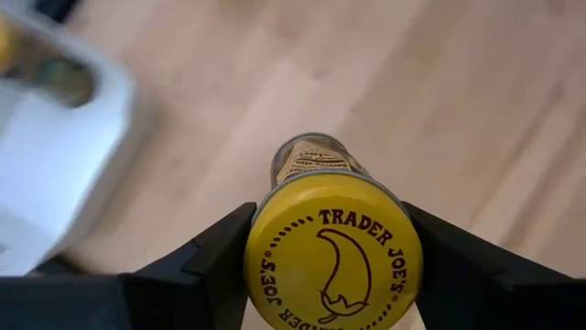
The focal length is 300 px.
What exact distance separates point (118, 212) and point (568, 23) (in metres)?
0.559

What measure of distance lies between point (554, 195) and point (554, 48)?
0.578 ft

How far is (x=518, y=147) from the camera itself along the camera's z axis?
34.9cm

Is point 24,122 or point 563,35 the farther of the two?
point 563,35

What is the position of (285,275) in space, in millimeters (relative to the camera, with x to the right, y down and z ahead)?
(-3, 27, 75)

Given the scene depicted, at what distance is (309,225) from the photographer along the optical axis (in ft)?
0.236

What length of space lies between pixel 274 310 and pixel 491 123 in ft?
1.208

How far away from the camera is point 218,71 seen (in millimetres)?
318

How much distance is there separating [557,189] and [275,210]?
42.7cm

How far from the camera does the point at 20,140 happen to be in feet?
0.979

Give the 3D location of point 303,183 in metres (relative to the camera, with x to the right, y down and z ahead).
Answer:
(0.002, 0.004, 0.076)

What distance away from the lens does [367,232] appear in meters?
0.072

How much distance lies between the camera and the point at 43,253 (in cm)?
24.7

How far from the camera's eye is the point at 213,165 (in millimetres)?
320

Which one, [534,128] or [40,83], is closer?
[40,83]

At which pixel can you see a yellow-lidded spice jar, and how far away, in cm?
(332, 257), 7.3 cm

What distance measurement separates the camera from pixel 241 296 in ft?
0.274

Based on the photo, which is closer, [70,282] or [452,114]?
[70,282]
